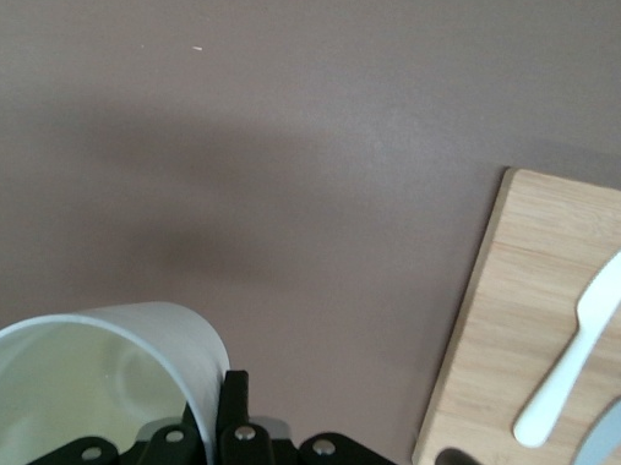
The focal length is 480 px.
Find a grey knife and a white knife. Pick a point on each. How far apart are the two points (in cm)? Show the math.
Grey knife: at (606, 441), depth ≈ 33.7 cm
White knife: at (581, 343), depth ≈ 32.5 cm
Difference across the image ≈ 7.8 cm
Depth difference = 33.7 − 32.5 = 1.2 cm
Distance = √(difference across the image² + depth difference²) = √(7.8² + 1.2²) = 7.9 cm
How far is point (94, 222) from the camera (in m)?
0.357
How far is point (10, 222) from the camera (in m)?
0.362
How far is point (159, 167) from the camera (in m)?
0.346
